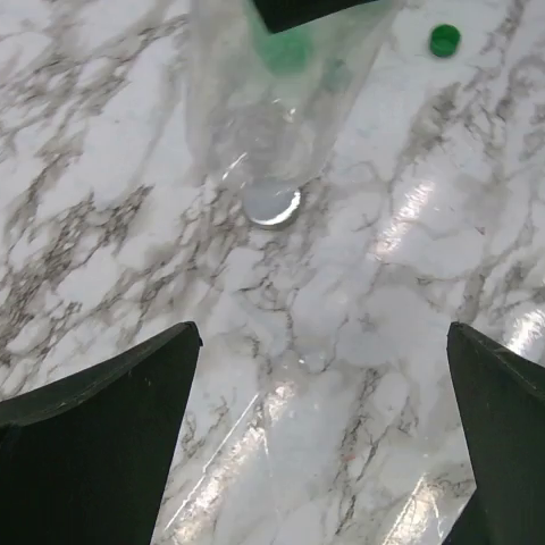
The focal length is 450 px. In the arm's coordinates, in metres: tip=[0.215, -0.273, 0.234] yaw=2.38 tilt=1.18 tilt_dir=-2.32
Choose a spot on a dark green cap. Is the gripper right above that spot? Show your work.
Dark green cap: at (444, 36)
Going straight down, the gripper lands at: (339, 382)
Gap right in the picture ≈ 0.104 m
Gap up in the picture ≈ 0.326 m
Picture right, in the arm's axes = (cos(yaw), sin(yaw)) = (cos(2.38), sin(2.38)) = (-0.724, 0.690)
Picture up, in the arm's axes = (-sin(yaw), cos(yaw)) = (-0.690, -0.724)
Move = gap right * picture right + gap up * picture up = 0.104 * (-0.724, 0.690) + 0.326 * (-0.690, -0.724) = (-0.300, -0.164) m
Target = tip + move = (0.215, -0.273) + (-0.300, -0.164) = (-0.085, -0.437) m
Distance to move = sqrt((-0.300)^2 + (-0.164)^2) = 0.342 m
Lined up (within 0.02 m)? 0.342 >= 0.02, so no
